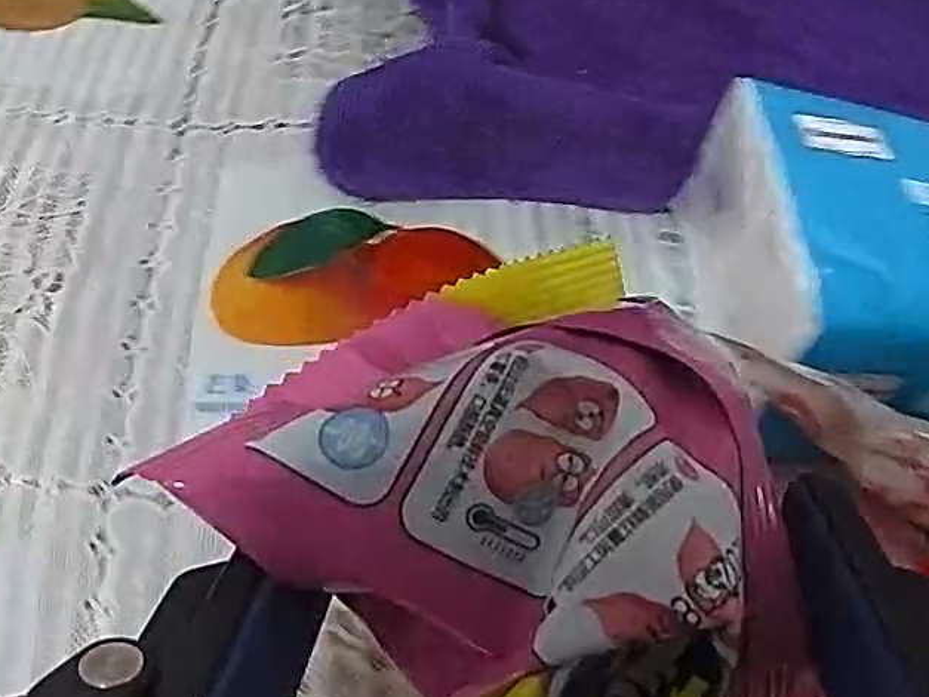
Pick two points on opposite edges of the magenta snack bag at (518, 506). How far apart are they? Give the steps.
Real size ≈ 5.0 cm
Edges: (397, 663), (667, 314)
Apparent size = √((667 − 397)² + (663 − 314)²) = 441 px
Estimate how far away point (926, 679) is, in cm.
6.9
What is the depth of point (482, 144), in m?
0.254
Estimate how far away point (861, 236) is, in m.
0.213
